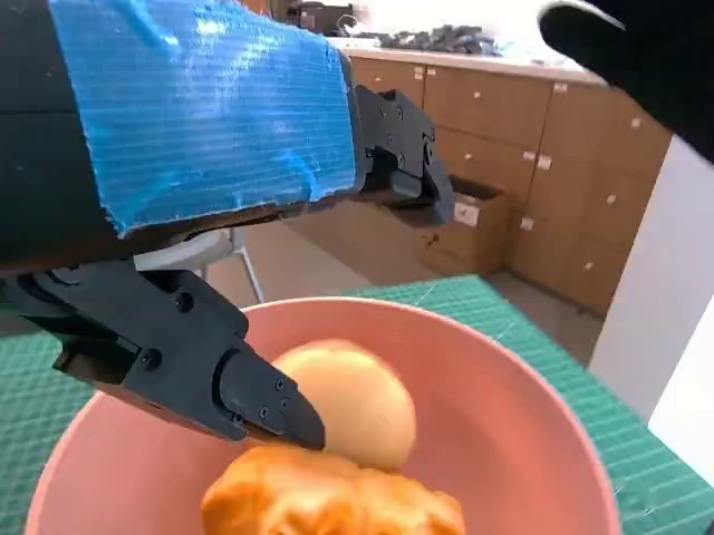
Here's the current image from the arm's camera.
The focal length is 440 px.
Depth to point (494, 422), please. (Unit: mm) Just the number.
211
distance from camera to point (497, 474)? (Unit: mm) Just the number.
203
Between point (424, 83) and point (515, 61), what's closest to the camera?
point (515, 61)
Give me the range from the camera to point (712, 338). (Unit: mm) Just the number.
737
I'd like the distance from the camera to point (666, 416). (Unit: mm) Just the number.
832
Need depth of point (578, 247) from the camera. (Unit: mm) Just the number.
1622
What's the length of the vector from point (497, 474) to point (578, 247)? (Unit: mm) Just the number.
1622
